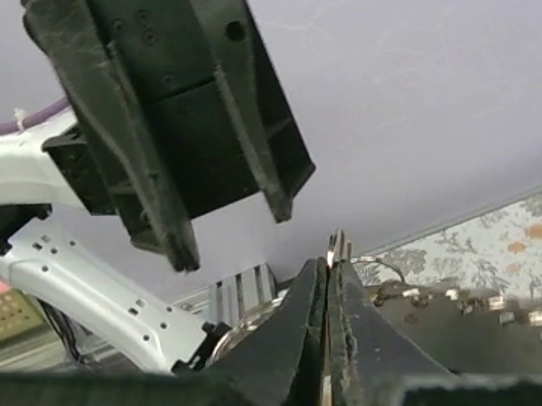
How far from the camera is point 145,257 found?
33.54 inches

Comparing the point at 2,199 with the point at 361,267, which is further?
the point at 361,267

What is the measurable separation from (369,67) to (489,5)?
0.560 feet

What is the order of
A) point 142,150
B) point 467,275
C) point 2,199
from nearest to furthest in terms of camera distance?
point 142,150
point 2,199
point 467,275

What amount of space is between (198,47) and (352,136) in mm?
571

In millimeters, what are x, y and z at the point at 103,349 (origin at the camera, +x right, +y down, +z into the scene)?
(-235, 208, 866)

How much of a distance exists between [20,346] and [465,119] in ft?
2.44

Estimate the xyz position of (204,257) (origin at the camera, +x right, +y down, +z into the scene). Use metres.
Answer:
(-0.093, 0.078, 0.864)

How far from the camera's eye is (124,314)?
0.53 meters

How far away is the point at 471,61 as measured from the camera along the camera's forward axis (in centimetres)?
75.0

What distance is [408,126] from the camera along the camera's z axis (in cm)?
78.8

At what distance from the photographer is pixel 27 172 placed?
42.6cm

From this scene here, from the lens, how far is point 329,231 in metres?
0.86

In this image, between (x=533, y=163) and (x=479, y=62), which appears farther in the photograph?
(x=533, y=163)

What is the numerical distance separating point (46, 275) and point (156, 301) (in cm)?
9.5

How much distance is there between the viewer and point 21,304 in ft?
3.06

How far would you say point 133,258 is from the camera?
0.85m

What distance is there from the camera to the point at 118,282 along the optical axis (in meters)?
0.54

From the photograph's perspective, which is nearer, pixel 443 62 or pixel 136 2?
pixel 136 2

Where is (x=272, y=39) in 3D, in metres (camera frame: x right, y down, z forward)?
(0.003, -0.198, 0.720)

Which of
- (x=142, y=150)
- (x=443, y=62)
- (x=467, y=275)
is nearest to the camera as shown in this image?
(x=142, y=150)

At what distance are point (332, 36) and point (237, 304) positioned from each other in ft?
1.24

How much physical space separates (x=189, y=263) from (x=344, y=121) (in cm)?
62.1
